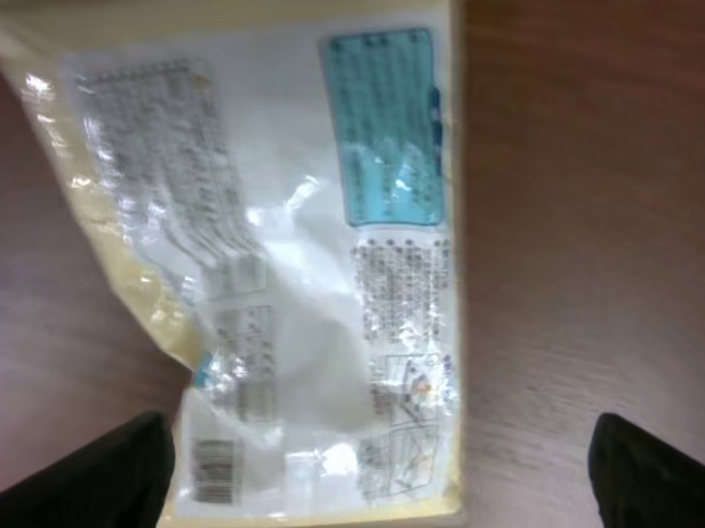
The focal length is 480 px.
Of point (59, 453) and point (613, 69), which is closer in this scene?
point (613, 69)

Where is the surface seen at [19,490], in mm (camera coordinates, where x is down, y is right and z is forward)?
(30, -44, 65)

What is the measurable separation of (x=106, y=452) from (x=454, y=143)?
141 millimetres

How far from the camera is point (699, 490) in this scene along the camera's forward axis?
0.062m

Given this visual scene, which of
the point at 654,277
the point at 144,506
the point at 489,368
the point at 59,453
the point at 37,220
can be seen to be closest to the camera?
the point at 144,506

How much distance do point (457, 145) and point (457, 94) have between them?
0.69 inches

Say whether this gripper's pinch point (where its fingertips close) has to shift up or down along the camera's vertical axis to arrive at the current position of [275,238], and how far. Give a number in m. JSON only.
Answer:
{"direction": "up", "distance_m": 0.043}

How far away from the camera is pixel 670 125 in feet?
0.502

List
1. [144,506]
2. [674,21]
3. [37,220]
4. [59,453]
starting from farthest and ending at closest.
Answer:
[59,453] → [37,220] → [674,21] → [144,506]

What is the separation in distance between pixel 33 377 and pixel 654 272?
11.18 inches

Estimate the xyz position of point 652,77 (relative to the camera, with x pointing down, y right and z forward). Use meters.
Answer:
(-0.062, 0.099, 0.150)

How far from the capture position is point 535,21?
6.02 inches

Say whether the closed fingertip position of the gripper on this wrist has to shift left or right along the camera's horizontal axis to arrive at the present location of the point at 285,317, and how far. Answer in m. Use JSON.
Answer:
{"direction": "left", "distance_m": 0.028}

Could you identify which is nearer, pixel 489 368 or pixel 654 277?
pixel 654 277

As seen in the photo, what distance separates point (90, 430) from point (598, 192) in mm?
259

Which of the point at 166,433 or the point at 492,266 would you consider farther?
the point at 492,266

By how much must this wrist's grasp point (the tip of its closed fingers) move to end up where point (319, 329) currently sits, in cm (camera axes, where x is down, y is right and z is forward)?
(-1.1, -1.7, 7.5)

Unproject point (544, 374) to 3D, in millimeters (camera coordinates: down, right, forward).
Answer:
(45, 78, 188)

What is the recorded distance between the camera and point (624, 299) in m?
0.173

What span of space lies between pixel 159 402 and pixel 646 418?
0.709 ft

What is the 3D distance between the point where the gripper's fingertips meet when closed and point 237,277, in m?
0.090

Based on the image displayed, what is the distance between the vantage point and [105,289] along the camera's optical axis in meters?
0.219

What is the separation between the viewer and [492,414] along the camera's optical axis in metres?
0.199

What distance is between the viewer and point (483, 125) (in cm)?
16.6

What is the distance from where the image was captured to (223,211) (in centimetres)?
16.0

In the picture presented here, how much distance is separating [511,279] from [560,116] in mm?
61

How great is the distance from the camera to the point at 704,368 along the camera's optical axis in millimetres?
174
